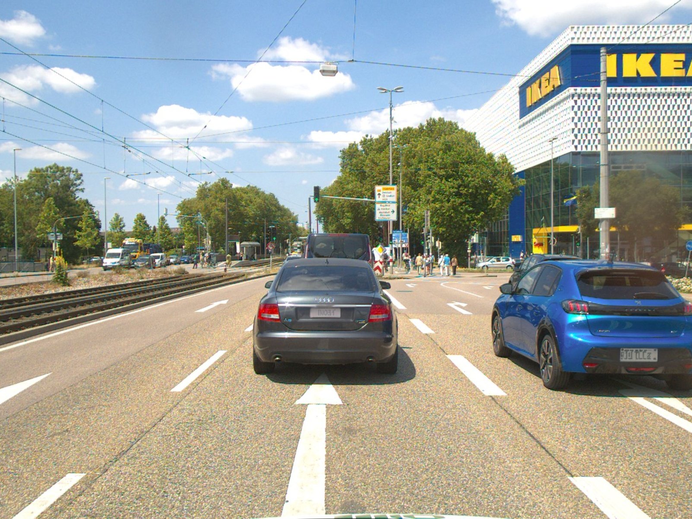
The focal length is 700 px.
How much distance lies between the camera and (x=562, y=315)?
7.66m

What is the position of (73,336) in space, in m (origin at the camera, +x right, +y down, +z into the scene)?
(-4.94, 1.33, 12.72)

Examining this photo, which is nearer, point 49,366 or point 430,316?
point 49,366

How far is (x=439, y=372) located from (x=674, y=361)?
3020mm

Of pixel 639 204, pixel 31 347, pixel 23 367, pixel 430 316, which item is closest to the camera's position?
pixel 23 367

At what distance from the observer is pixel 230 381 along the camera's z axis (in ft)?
27.4

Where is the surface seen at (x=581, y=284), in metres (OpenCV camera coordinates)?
(2.60, 0.27, 7.69)

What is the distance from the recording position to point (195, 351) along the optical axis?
10.9 m

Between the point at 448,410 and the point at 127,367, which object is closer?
the point at 448,410

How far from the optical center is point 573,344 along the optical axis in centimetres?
743

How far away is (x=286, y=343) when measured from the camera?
8.04 meters

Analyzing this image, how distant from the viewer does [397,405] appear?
7099mm

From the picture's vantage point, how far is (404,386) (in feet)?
26.9

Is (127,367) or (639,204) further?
(639,204)

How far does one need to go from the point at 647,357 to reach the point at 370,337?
116 inches

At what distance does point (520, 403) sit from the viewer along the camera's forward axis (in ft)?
23.8

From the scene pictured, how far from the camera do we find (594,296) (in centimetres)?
737

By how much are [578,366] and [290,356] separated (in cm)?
316

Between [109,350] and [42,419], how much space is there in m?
4.53

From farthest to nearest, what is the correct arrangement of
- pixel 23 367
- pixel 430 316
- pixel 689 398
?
pixel 430 316
pixel 23 367
pixel 689 398

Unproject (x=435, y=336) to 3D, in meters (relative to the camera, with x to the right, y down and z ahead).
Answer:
(1.67, 1.37, 13.01)

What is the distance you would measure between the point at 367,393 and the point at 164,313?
1112 centimetres

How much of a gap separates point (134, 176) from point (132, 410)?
3066cm
